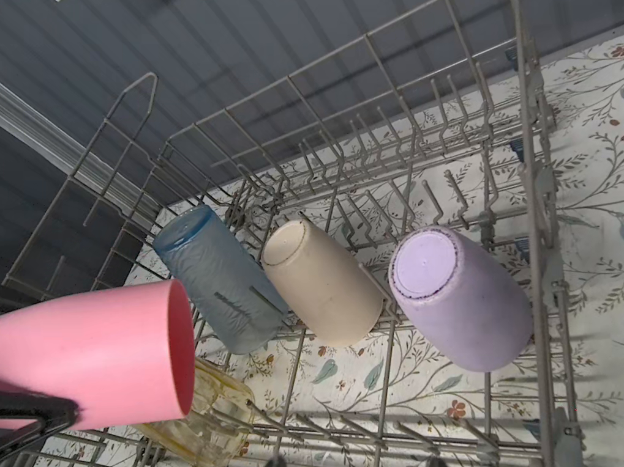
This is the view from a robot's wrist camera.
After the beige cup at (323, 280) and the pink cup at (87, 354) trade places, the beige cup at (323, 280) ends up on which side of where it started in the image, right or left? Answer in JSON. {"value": "left"}
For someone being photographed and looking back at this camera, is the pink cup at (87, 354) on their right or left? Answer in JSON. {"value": "right"}
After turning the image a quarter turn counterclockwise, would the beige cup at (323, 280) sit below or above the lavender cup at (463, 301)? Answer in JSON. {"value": "below"}
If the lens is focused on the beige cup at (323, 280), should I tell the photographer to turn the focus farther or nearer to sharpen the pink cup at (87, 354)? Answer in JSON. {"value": "nearer"}
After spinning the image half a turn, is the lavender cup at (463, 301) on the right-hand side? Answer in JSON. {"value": "no"}
